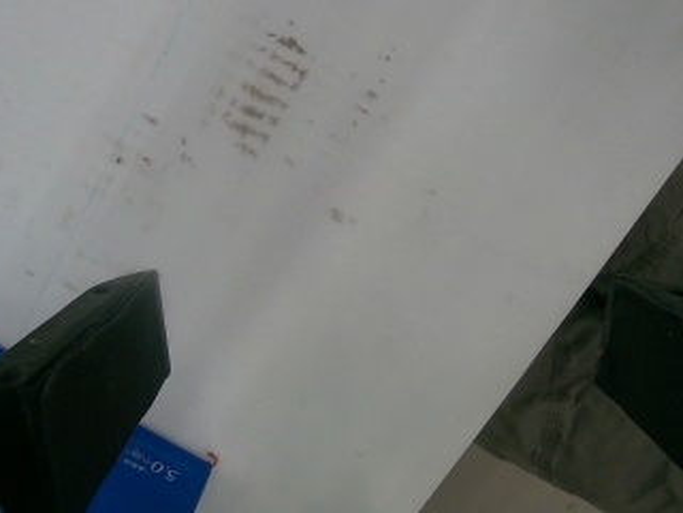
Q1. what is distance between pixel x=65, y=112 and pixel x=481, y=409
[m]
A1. approximately 0.33 m

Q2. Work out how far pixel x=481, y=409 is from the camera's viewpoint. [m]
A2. approximately 0.31 m

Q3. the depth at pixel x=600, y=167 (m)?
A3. approximately 0.29 m

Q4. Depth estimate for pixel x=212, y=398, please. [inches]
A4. approximately 12 in

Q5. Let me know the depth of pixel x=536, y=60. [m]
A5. approximately 0.27 m

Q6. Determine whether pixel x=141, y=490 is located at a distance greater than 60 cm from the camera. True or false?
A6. false

